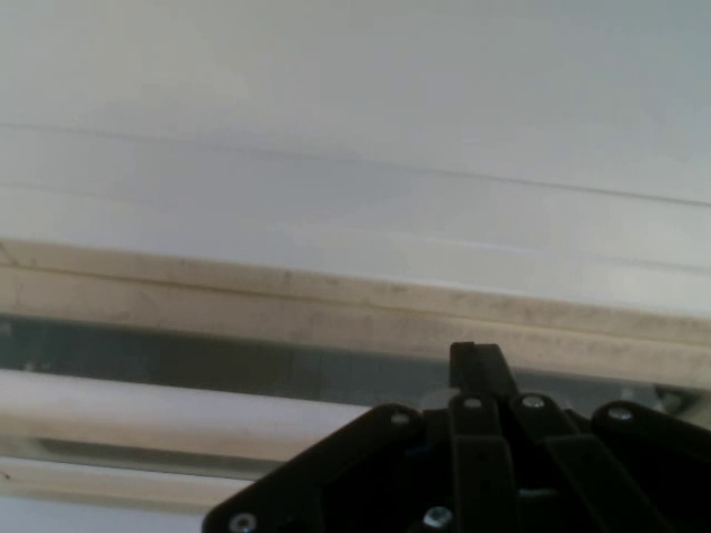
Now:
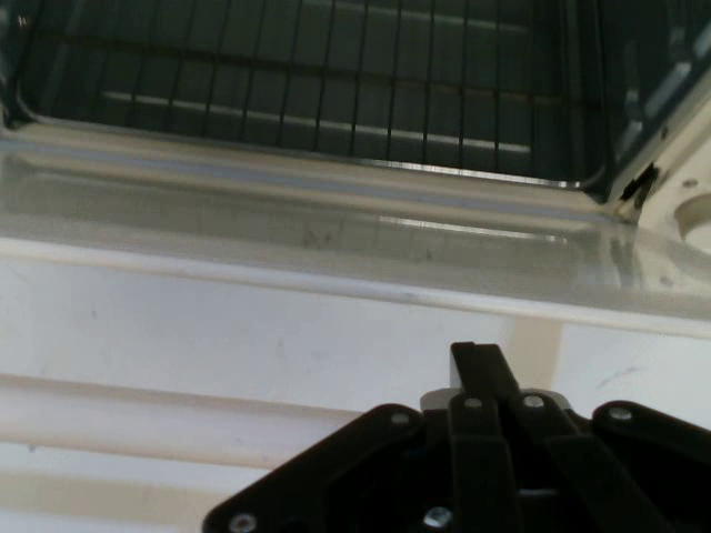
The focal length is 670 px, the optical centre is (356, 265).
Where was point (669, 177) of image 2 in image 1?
hidden
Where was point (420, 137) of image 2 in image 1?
hidden
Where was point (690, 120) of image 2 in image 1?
hidden
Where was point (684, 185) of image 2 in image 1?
hidden
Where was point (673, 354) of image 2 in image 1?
out of view
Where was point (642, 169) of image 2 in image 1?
hidden
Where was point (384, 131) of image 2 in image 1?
hidden
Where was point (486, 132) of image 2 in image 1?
hidden
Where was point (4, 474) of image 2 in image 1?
out of view
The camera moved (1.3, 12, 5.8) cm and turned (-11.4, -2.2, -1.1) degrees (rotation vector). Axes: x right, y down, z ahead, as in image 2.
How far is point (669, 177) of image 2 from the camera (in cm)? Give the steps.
In image 1: hidden, so can't triangulate
Depth by eye ≈ 37.7 cm
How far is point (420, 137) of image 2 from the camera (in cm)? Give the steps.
In image 1: hidden, so can't triangulate
Depth by eye ≈ 45.3 cm
